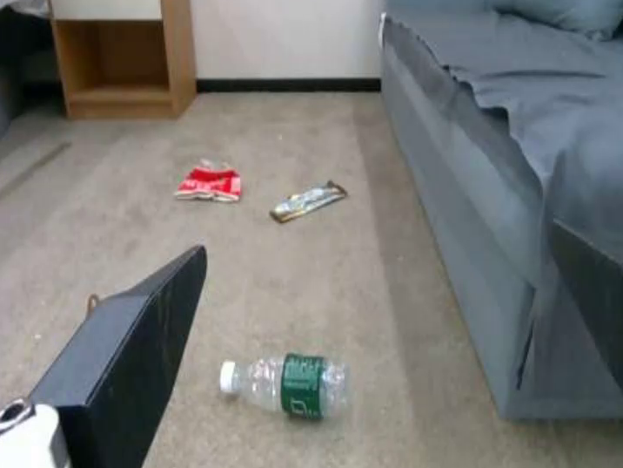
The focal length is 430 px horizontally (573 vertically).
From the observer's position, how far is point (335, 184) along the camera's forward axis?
44.92 inches

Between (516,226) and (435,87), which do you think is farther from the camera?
(435,87)

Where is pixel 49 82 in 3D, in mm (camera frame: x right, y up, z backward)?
(-1124, 491, -1899)

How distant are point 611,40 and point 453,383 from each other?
816mm

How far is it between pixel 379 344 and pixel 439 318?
0.402 ft

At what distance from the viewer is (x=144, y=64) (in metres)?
1.857

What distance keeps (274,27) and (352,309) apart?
4.315 feet

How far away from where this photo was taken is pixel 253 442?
0.579 meters

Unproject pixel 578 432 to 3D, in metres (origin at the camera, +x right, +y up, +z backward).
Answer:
(0.356, -0.199, -0.557)

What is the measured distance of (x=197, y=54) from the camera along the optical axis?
6.114 feet

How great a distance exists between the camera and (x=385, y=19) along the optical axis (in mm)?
1383

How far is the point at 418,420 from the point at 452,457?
0.059m

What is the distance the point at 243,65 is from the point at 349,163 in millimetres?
822

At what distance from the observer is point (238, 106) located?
1.741 metres

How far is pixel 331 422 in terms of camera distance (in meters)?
0.597

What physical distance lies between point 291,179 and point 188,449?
0.713 m

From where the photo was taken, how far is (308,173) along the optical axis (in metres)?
1.232

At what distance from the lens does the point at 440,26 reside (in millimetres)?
1097

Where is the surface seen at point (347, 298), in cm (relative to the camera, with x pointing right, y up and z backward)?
(6.8, -8.9, -80.0)

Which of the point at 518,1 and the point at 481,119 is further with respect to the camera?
the point at 518,1

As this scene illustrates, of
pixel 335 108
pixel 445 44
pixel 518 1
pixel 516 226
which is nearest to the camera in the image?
pixel 516 226

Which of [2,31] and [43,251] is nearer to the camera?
[43,251]

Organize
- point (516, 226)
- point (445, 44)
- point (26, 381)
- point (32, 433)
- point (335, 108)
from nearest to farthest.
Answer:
point (32, 433), point (516, 226), point (26, 381), point (445, 44), point (335, 108)
